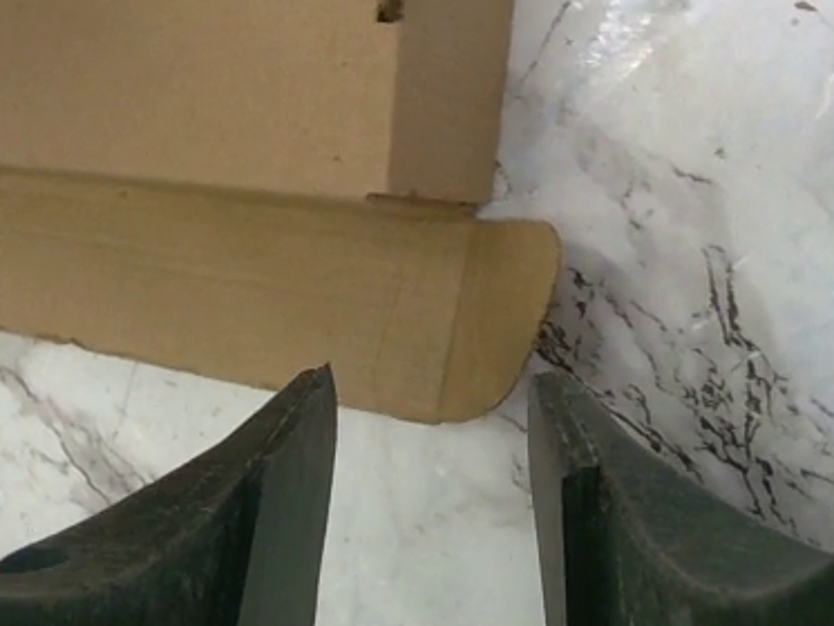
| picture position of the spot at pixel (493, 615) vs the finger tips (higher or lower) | Lower. |
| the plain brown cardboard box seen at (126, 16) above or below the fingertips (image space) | Above. |
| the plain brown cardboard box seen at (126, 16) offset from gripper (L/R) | Left by 61 mm. |
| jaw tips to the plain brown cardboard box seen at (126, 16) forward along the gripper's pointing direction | 72 mm. |
